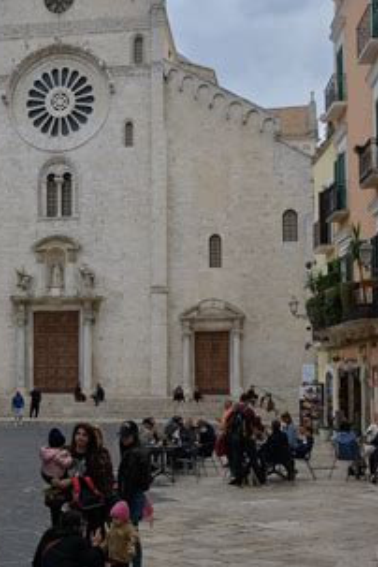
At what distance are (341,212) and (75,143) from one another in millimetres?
17000

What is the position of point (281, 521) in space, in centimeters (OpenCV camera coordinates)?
(116, 301, 1129)

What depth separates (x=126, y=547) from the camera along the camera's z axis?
269 inches

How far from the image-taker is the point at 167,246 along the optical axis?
37.4 meters

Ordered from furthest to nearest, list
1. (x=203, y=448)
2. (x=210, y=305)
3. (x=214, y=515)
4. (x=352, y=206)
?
(x=210, y=305), (x=352, y=206), (x=203, y=448), (x=214, y=515)

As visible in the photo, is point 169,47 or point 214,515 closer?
point 214,515

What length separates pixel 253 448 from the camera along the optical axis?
617 inches

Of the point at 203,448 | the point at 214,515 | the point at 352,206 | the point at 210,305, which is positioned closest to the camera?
the point at 214,515

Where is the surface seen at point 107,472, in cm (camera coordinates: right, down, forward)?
(-68, 158, 732)

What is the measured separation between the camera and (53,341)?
37166mm

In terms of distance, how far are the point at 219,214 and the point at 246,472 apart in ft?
74.1

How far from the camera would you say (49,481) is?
7454mm

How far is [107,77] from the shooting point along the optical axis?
38.5 metres

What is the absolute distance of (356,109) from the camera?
23901 mm

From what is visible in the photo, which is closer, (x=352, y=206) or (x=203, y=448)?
(x=203, y=448)

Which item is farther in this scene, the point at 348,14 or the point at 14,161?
the point at 14,161

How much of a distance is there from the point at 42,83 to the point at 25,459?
2329 centimetres

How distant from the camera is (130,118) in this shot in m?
38.3

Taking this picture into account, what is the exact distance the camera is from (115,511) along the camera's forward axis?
6.95 metres

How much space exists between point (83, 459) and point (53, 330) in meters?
30.3

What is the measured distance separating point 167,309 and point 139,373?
2869mm

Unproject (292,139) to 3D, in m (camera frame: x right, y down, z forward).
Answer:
(4.67, -6.56, 42.03)

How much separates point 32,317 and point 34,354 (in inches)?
63.0
